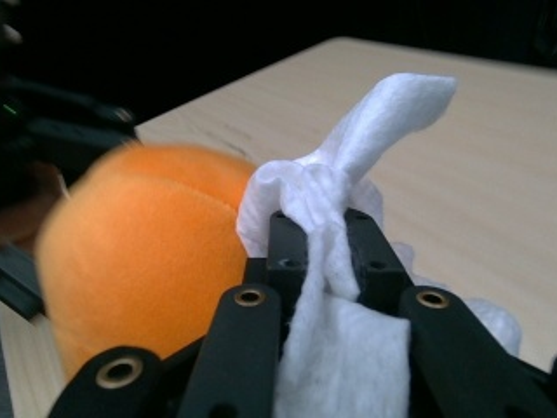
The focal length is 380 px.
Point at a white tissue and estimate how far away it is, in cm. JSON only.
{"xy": [343, 373], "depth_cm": 6.3}
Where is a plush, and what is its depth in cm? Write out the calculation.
Pixel: (140, 255)
Opposite edges: (41, 273), (234, 230)
Apparent span = √((234 − 41)² + (273 − 230)²) = 198 px
Actual span ≈ 5.2 cm
Distance from the camera = focal length × actual span ÷ apparent span = 380 × 5.2 ÷ 198 = 10.0 cm
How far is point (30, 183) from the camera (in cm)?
19.1
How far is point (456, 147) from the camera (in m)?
0.360
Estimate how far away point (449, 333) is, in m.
0.061
